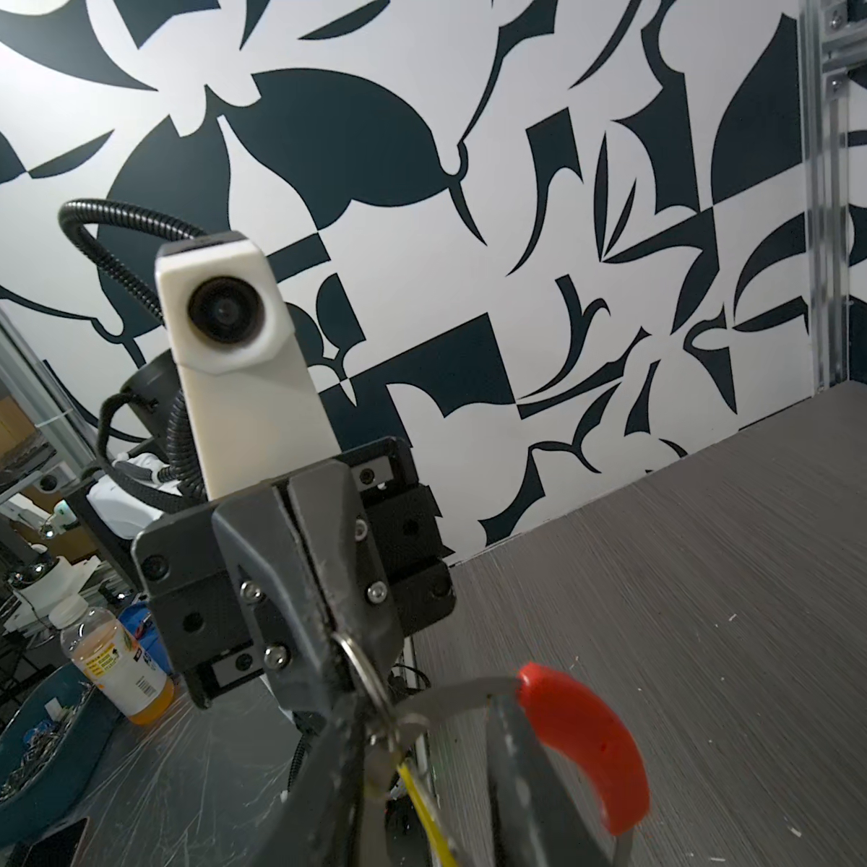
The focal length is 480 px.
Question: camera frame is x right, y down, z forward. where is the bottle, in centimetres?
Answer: -43.2, 26.0, 64.3

